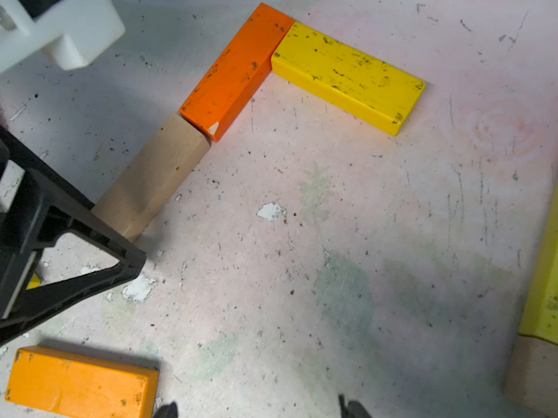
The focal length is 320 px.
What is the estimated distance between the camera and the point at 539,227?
18.6 cm

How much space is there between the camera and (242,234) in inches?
7.81

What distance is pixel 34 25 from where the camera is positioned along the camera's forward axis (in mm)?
106

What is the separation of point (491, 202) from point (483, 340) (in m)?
0.070

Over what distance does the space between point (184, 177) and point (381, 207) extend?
12.2 centimetres

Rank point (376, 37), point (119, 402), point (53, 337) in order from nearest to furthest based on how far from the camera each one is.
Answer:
1. point (119, 402)
2. point (53, 337)
3. point (376, 37)

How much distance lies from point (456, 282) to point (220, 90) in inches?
6.81

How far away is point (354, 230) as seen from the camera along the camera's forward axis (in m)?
0.193

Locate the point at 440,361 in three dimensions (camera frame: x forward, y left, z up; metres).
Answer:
(0.171, -0.083, -0.074)

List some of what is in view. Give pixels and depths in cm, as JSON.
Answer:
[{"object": "yellow bar", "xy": [348, 76], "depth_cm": 20.4}, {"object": "loose orange bar", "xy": [83, 388], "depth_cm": 17.0}]

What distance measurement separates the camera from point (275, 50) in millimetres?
214

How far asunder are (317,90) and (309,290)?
4.54 inches

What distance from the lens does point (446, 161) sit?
20.0cm

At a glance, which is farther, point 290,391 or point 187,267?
point 187,267

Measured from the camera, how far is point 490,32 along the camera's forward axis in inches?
8.66

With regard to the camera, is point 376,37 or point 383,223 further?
point 376,37

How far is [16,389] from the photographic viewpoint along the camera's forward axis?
172 millimetres

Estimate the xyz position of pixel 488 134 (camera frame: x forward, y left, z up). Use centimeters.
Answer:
(20.2, -12.0, 4.0)
